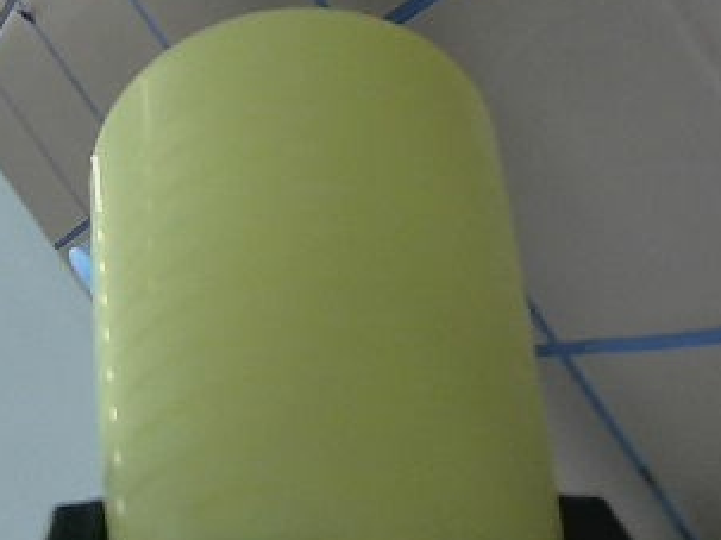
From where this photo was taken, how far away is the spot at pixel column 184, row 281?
147 mm

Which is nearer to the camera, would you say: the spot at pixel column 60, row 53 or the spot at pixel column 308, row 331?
the spot at pixel column 308, row 331

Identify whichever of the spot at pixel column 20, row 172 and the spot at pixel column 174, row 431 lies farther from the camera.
the spot at pixel column 20, row 172

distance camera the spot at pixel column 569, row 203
645 mm

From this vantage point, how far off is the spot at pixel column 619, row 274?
652 mm

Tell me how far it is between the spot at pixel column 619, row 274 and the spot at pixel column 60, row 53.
665 mm

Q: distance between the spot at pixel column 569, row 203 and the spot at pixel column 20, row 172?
993 mm

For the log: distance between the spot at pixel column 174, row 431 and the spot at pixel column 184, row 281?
20 mm

